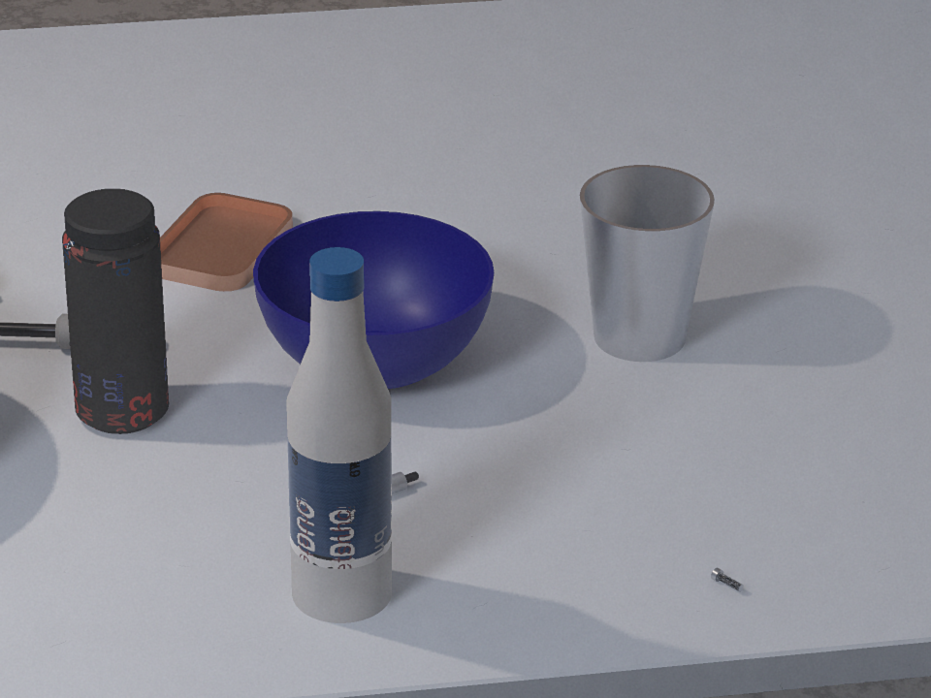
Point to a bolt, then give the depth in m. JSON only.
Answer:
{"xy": [725, 579], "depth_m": 1.697}

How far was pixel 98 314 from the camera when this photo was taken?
5.819 ft

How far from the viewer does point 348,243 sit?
1.939 m

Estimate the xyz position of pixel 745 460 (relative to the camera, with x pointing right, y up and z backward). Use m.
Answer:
(0.180, -0.071, -1.812)

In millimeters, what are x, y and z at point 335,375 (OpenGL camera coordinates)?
(-73, -15, -1584)

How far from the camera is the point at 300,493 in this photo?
5.337 ft

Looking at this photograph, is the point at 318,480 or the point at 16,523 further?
the point at 16,523

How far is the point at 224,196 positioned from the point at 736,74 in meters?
0.457

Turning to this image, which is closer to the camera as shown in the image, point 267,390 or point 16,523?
point 16,523

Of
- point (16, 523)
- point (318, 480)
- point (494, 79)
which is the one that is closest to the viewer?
point (318, 480)

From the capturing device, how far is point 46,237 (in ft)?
6.691

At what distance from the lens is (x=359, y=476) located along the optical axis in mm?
1611

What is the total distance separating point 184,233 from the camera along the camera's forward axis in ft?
6.698

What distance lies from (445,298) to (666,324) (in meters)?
0.153

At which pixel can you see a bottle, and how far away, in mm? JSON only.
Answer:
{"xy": [339, 455], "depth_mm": 1600}

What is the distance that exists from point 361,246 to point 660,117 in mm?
364

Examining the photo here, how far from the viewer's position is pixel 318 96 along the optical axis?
2230mm

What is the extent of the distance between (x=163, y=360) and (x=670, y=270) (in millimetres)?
338

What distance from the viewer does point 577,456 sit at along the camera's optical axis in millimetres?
1814
